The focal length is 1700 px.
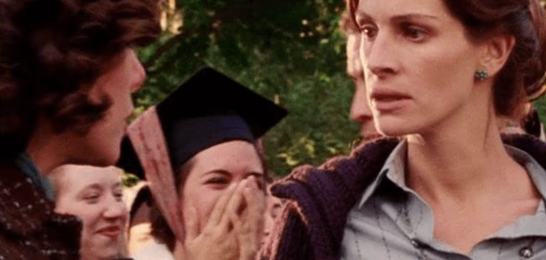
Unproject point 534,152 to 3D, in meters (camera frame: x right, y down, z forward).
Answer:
(0.57, 0.05, 3.68)

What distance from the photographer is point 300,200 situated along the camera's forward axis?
11.0ft

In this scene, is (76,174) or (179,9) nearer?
(76,174)

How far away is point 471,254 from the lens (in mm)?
3377

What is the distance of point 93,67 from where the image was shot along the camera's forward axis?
8.69 ft

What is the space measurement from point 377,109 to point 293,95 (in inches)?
734

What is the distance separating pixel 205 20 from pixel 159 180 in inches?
622

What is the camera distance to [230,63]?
2131 cm

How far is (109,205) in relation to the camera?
5.89 meters

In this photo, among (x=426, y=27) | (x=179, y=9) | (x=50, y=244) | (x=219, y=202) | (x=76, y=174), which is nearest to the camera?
(x=50, y=244)

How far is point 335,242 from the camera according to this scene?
11.0 ft

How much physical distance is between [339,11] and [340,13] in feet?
0.08

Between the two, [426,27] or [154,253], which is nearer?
[426,27]

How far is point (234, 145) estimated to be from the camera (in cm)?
496

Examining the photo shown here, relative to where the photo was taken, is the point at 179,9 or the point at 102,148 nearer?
the point at 102,148

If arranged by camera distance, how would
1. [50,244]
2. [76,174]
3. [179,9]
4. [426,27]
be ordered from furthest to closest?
1. [179,9]
2. [76,174]
3. [426,27]
4. [50,244]

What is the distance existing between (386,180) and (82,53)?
1.04 metres

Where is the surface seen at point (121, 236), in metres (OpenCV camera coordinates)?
(-0.53, 0.38, 6.02)

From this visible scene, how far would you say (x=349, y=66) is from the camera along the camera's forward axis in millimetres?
4394

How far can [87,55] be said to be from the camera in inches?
104

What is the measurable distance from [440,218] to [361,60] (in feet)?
1.19

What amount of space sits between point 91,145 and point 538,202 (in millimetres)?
1131

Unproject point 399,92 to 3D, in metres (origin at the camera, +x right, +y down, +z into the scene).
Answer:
(0.25, -0.07, 3.35)
